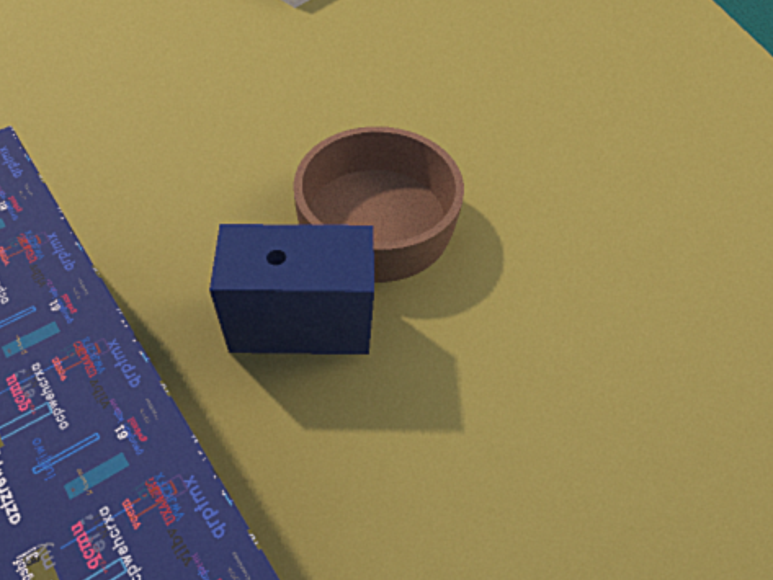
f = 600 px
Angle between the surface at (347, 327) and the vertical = 0 deg
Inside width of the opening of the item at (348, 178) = 0.079 m
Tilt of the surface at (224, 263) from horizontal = 0 deg
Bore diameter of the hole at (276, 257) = 0.009 m
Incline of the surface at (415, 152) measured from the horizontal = 89 deg
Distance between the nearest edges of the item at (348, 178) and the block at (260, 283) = 0.005 m
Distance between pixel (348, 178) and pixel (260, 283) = 0.127 m
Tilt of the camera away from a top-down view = 37 deg
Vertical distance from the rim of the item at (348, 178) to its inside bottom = 0.026 m
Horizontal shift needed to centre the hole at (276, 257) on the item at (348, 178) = 0.082 m
